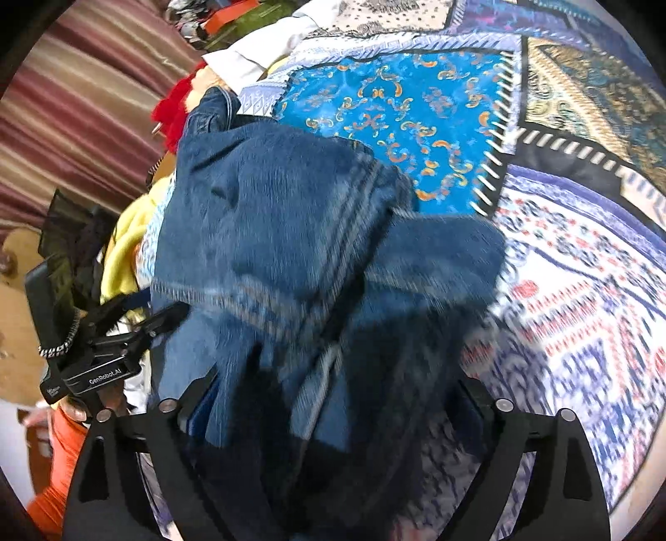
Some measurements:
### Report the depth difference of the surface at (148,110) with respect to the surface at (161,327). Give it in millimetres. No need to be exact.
~788 mm

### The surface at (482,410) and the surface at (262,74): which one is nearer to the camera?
the surface at (482,410)

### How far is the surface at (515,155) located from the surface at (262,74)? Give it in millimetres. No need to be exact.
~439 mm

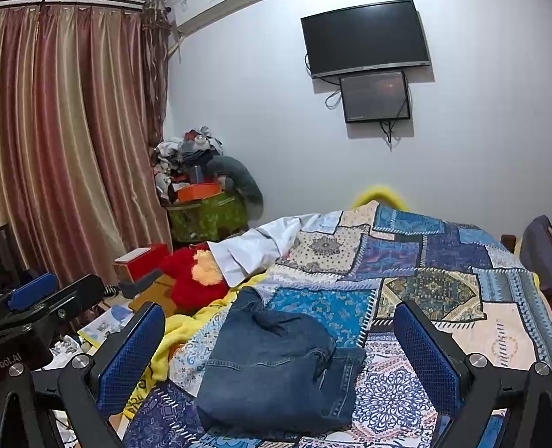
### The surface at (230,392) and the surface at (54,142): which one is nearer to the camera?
the surface at (230,392)

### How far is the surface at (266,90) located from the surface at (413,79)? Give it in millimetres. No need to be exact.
~1001 mm

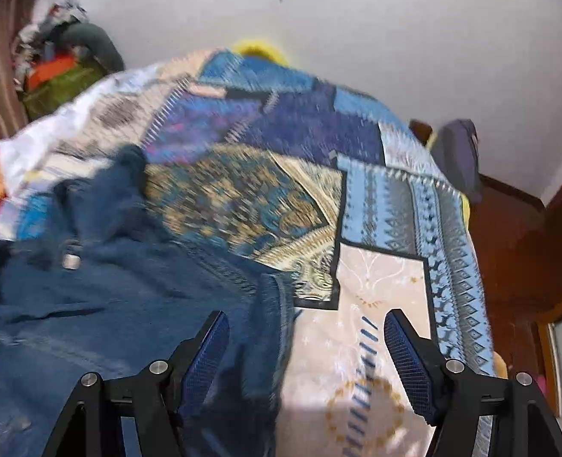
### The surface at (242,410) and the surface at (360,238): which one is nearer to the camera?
the surface at (242,410)

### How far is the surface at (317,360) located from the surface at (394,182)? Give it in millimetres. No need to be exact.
~241 mm

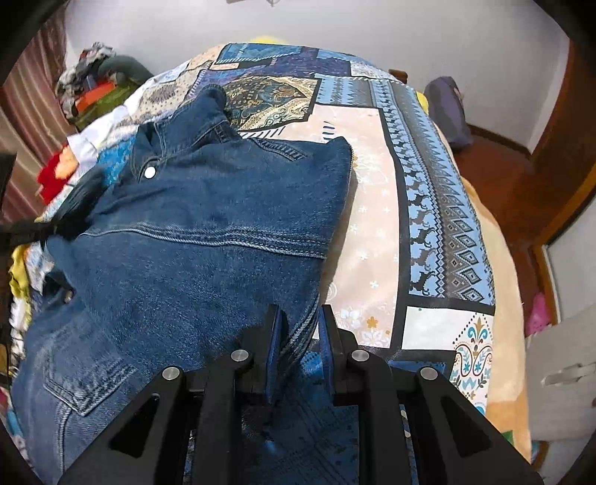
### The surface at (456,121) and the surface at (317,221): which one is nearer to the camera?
the surface at (317,221)

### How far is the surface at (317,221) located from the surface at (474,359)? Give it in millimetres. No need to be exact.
~139 mm

